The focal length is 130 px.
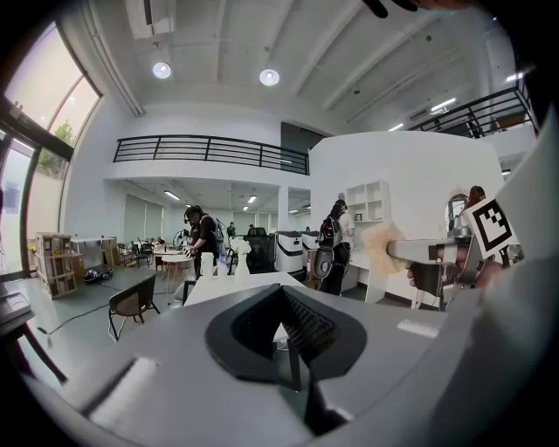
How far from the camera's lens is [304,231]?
3.14m

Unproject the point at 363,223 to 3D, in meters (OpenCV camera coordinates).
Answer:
(1.605, 0.045, 2.241)

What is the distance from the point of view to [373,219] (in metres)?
1.92

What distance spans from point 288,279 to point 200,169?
341.9 centimetres

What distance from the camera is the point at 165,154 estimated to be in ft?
8.82

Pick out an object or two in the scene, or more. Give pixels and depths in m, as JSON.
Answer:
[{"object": "sponge", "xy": [383, 248], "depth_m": 0.179}]

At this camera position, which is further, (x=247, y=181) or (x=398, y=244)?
(x=247, y=181)

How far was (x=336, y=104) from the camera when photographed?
3949 millimetres

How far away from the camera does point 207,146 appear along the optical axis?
311.4 cm

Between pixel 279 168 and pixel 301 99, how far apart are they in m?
3.25

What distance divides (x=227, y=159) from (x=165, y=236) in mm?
4563

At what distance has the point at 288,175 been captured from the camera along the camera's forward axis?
3848mm

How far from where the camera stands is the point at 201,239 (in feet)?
5.66

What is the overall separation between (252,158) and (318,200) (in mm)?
2246

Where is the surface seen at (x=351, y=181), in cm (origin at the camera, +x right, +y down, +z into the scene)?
(151.6, -82.7, 248.8)

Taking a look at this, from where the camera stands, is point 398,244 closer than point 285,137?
Yes

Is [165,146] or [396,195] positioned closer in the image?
[396,195]

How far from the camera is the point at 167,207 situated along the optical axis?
4.86 meters
